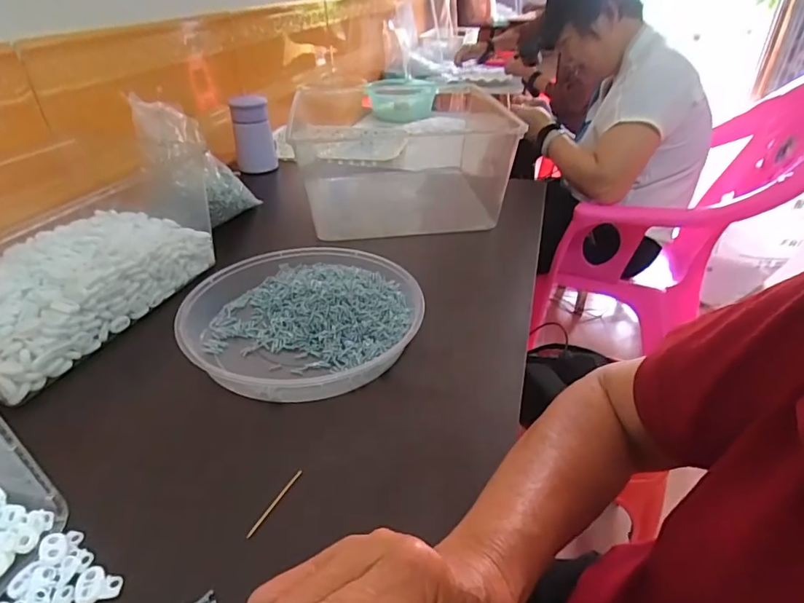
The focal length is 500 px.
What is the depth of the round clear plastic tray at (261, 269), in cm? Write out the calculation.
Endpoints: (174, 338), (425, 303)
Real size ≈ 25.5 cm
Size in the image = √((425 − 174)² + (338 − 303)²) = 253 px
Depth = focal length × real size ÷ size in the image = 500 × 25.5 ÷ 253 = 50.4 cm
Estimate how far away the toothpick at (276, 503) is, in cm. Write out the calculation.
Endpoints: (301, 470), (246, 538)
Real size ≈ 6.2 cm
Size in the image = √((301 − 246)² + (538 − 470)²) = 87 px
Depth = focal length × real size ÷ size in the image = 500 × 6.2 ÷ 87 = 35.6 cm
